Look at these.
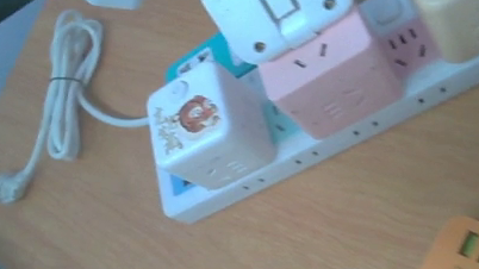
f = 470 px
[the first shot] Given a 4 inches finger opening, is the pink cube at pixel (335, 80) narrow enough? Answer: Yes.
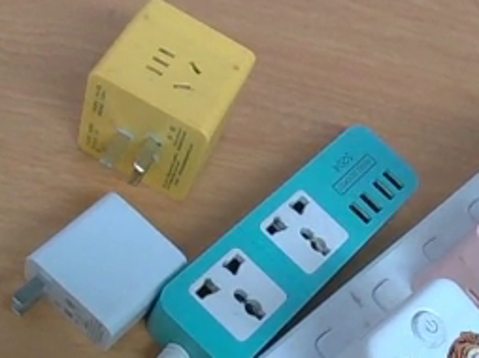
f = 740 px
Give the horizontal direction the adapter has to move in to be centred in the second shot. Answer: Right.
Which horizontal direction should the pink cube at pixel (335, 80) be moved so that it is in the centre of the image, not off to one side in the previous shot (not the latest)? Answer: Left.
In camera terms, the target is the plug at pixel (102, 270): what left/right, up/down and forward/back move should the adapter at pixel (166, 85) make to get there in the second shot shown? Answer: 1.0 inches left, then 3.2 inches down, then 0.5 inches back.
